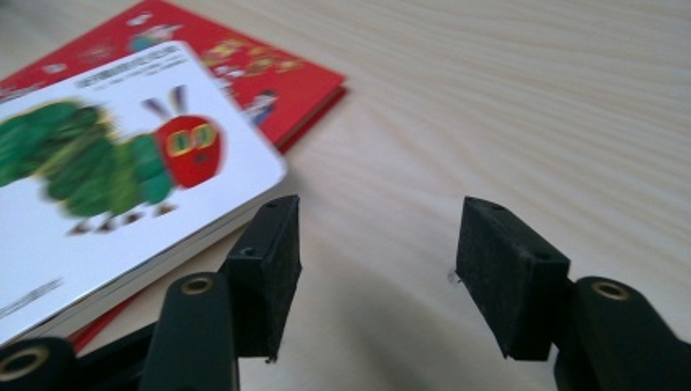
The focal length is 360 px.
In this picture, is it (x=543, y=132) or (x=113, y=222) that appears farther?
(x=543, y=132)

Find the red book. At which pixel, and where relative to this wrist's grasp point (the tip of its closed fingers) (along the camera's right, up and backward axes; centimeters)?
[269, 74], offset (-4.9, 7.1, -7.6)

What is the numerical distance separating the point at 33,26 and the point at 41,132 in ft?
0.561

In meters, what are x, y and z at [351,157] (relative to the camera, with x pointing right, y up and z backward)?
(0.003, 0.018, -0.166)

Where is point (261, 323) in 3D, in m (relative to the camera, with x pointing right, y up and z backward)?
(-0.017, -0.025, -0.070)

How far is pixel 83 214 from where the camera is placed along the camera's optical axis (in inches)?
5.13

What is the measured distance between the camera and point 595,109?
169 mm

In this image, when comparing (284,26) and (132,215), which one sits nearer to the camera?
(132,215)

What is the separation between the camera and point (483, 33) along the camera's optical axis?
209mm

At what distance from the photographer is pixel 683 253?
128mm

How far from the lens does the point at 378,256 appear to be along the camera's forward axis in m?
0.138

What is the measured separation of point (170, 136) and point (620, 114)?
20.6 cm

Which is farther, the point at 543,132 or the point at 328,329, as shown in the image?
the point at 543,132

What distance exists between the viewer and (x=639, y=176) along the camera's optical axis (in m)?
0.147

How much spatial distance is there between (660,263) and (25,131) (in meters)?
0.266

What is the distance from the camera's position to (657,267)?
12.6cm

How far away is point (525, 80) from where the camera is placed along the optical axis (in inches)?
7.25

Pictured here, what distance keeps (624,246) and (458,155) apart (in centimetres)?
7.1
